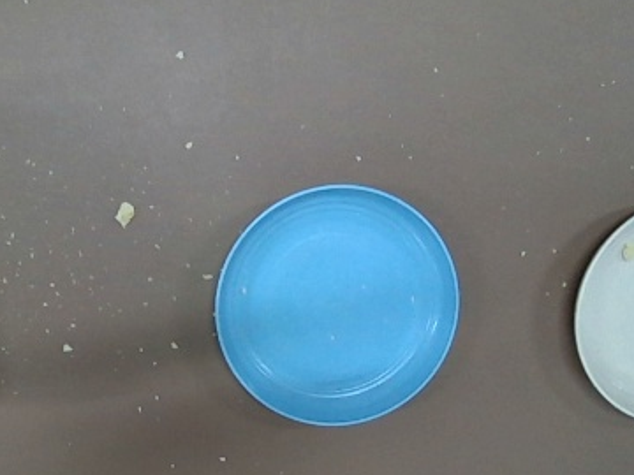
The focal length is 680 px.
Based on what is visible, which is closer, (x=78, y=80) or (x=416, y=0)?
(x=78, y=80)

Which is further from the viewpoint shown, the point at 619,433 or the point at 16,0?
the point at 619,433

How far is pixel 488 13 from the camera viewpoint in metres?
0.576

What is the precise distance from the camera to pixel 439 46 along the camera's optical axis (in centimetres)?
57.1

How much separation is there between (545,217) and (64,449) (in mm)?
450

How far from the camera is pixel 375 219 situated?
0.565 m

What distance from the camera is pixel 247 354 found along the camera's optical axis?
55.6 centimetres

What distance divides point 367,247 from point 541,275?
0.153 metres

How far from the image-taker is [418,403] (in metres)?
0.598

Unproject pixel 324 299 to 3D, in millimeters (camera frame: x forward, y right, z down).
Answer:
(569, 5, 53)

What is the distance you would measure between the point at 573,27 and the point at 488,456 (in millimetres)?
365

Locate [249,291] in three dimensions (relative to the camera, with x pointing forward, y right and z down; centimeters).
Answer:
(55.5, -5.6, 4.5)

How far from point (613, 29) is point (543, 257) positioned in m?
0.189

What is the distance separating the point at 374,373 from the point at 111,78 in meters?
0.323

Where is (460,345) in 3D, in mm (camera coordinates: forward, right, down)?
(599, 121, 94)

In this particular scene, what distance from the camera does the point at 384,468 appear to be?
0.599 metres

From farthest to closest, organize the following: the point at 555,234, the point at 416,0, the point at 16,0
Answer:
the point at 555,234 > the point at 416,0 > the point at 16,0

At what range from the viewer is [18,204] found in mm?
523

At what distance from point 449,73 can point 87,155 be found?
0.973 ft

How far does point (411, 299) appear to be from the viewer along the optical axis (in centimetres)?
58.0

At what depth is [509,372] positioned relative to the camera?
609 millimetres

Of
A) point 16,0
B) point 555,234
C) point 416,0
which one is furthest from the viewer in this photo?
point 555,234

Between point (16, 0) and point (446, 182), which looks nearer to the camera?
point (16, 0)
